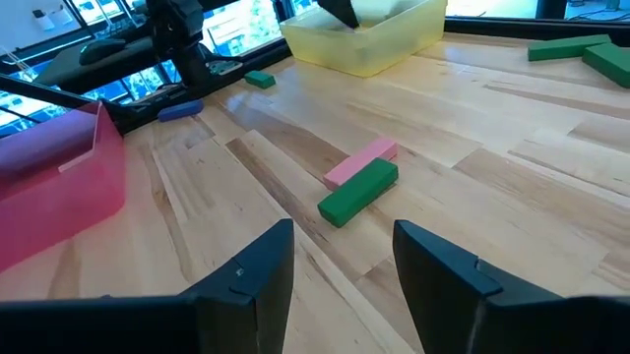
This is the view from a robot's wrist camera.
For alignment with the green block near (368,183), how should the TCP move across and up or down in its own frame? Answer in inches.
right by 1.1in and down by 1.7in
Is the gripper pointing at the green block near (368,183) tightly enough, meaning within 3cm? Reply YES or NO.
NO
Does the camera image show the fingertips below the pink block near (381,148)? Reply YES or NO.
YES
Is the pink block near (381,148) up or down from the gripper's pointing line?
down
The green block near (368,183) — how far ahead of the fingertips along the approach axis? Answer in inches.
6.0in
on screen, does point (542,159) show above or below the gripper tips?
above
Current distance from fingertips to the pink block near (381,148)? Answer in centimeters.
20.2cm
